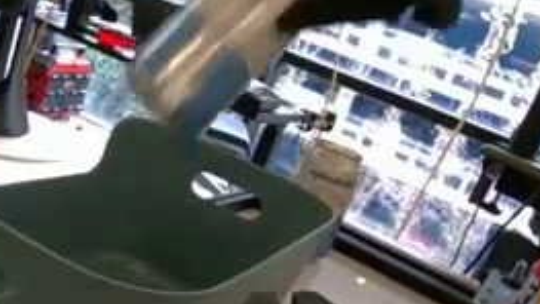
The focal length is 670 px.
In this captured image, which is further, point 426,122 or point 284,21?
point 426,122

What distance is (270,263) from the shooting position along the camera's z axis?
331 millimetres

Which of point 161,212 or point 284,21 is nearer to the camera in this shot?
point 284,21

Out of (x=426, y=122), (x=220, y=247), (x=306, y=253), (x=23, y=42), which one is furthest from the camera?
(x=426, y=122)

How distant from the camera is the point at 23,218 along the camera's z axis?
1.372ft

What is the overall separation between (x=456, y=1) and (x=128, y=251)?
0.984 ft

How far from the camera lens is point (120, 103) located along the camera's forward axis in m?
3.51

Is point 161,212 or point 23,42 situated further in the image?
point 23,42

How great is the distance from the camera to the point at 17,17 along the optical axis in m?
1.32

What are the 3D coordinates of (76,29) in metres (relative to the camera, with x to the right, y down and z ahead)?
(-0.705, -0.441, 2.401)

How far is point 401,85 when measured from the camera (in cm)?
341.1

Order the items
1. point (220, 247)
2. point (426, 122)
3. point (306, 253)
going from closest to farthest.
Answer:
point (306, 253) → point (220, 247) → point (426, 122)

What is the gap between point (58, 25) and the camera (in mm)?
2412

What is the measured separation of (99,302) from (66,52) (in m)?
3.38

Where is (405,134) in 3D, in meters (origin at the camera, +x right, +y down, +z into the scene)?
(0.667, -0.080, 3.430)

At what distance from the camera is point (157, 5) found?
244.8 centimetres

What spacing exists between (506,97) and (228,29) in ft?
10.11

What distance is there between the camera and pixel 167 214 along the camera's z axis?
0.51 m

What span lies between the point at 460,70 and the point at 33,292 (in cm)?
325.5

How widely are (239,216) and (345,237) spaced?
33.6cm

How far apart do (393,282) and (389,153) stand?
8.994ft

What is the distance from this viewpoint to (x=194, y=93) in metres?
0.42

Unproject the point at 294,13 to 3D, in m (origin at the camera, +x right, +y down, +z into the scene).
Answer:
(0.014, -0.086, 0.431)
